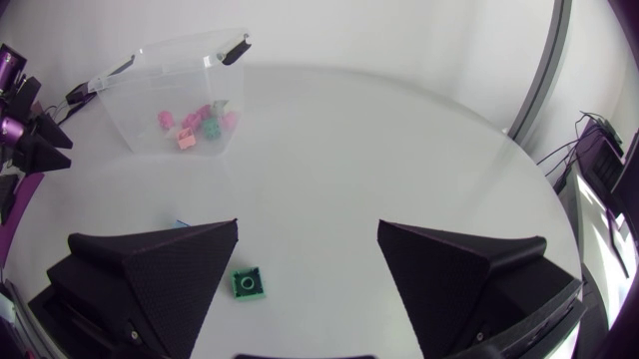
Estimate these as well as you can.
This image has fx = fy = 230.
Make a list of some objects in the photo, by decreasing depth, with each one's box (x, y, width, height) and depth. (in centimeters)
pink toy block: [220, 112, 17, 18]; 36.4 cm
pink toy block: [177, 127, 19, 23]; 33.6 cm
green toy block: [203, 118, 18, 22]; 32.5 cm
pink toy block: [182, 114, 21, 18]; 30.8 cm
pink toy block: [158, 111, 17, 19]; 30.2 cm
pink toy block: [196, 105, 16, 15]; 29.5 cm
clear plastic box: [88, 29, 163, 127]; 26.9 cm
green toy block: [232, 267, 34, 34]; 20.7 cm

